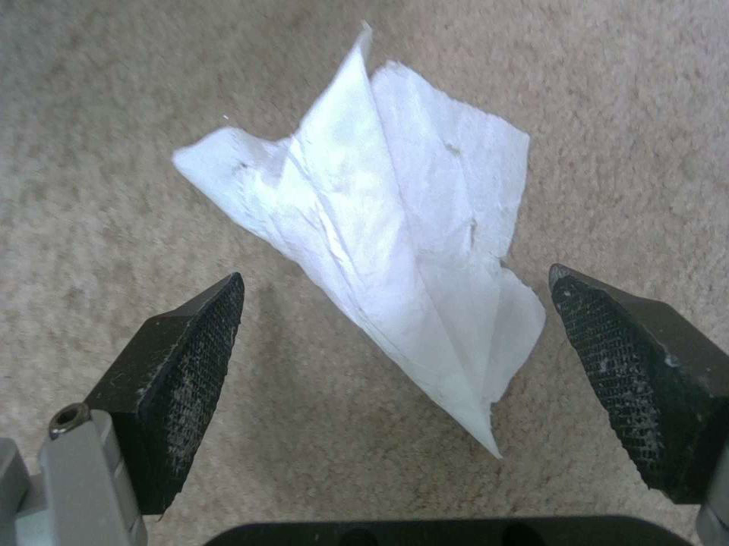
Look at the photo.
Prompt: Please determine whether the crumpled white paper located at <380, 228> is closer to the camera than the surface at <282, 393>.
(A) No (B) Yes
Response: (B) Yes

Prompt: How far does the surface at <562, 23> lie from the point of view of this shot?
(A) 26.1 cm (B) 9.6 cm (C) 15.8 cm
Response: (C) 15.8 cm

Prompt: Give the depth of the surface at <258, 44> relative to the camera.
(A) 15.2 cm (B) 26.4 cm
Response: (A) 15.2 cm

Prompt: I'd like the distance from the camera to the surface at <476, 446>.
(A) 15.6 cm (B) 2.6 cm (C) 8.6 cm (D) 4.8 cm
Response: (A) 15.6 cm

